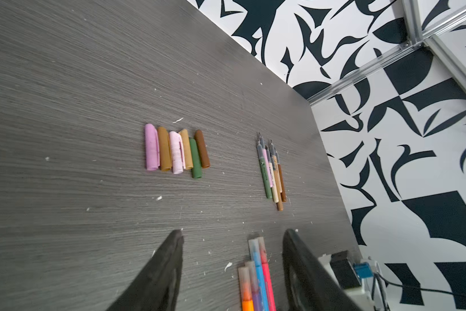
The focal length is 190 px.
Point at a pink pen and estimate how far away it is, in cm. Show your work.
Location: (151, 134)
Opposite edges: (151, 124), (153, 170)
Apparent span = √((153 − 151)² + (170 − 124)²) = 46 px
True span ≈ 5.9 cm
Distance = focal length × true span / apparent span = 190 × 5.9 / 46 = 24.4 cm
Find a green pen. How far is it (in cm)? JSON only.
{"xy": [259, 147], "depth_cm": 43.7}
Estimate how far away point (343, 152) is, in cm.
80.3
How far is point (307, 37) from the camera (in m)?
0.660
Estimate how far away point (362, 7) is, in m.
0.595
